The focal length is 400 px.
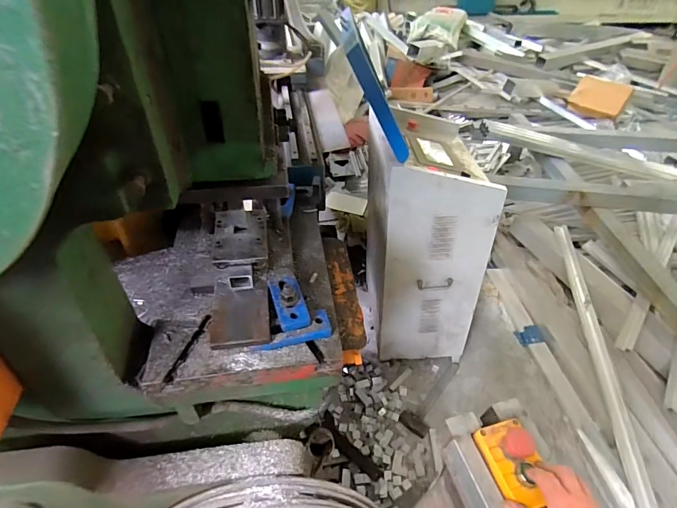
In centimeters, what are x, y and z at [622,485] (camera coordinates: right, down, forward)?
(87.0, 70.8, 123.8)

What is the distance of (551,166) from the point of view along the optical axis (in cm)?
202.0

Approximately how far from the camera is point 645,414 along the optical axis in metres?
1.331

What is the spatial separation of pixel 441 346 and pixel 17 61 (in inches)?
56.95

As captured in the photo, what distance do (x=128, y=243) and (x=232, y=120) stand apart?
0.532 m

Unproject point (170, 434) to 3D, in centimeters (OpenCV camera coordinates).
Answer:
(-33.8, 36.4, 82.5)

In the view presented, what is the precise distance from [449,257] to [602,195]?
2.923 ft

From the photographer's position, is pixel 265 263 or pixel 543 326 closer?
pixel 265 263

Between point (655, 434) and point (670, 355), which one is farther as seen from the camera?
point (670, 355)

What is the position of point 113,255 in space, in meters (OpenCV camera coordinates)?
(-0.567, 0.004, 1.022)

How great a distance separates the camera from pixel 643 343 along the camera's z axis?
1.502 metres

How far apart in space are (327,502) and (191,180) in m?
0.656

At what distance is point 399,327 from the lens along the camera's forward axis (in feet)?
4.599

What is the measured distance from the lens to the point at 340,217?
1710mm

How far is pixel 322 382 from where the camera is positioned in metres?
0.726

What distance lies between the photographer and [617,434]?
4.305 ft

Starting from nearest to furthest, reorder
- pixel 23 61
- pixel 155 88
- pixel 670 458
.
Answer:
pixel 23 61, pixel 155 88, pixel 670 458

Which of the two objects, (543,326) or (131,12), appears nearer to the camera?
(131,12)

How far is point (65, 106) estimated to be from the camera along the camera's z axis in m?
0.273

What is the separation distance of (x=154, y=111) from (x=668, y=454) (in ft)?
5.541

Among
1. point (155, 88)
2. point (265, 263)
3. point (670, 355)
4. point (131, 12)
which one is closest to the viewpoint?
point (131, 12)

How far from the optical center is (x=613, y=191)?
5.520 ft

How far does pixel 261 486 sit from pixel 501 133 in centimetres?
239.1
